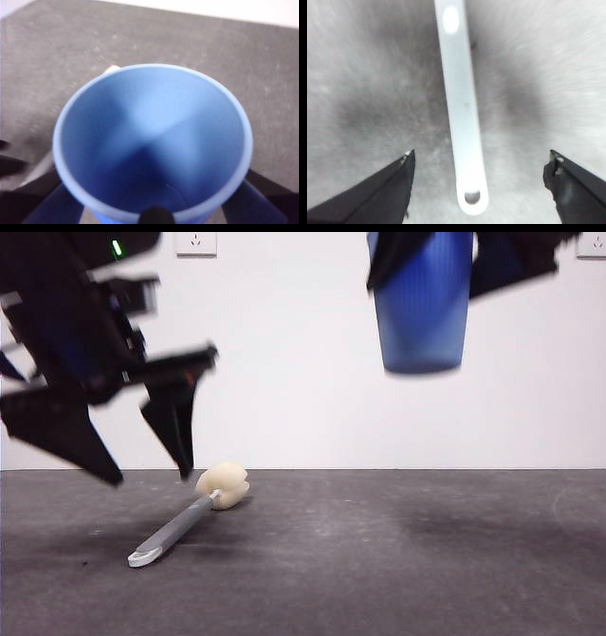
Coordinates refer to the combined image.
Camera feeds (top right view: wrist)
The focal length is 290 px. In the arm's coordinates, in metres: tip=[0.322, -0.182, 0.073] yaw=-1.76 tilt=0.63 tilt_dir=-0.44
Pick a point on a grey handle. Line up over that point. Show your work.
Grey handle: at (461, 95)
Spot straight below the gripper: (466, 165)
Error right in the picture ≈ -0.005 m
Error up in the picture ≈ 0.046 m
Picture right, in the arm's axes = (cos(yaw), sin(yaw)) = (cos(-1.76), sin(-1.76)) = (-0.188, -0.982)
Picture up, in the arm's axes = (-sin(yaw), cos(yaw)) = (0.982, -0.188)
Move = error right × picture right + error up × picture up = -0.005 × (-0.188, -0.982) + 0.046 × (0.982, -0.188) = (0.046, -0.004) m
Target = tip + move = (0.322, -0.182) + (0.046, -0.004) = (0.368, -0.186) m
Length of the move = √(0.046² + (-0.004)²) = 0.046 m
Already lined up (within 0.02 m)? 0.046 ≥ 0.02, so no
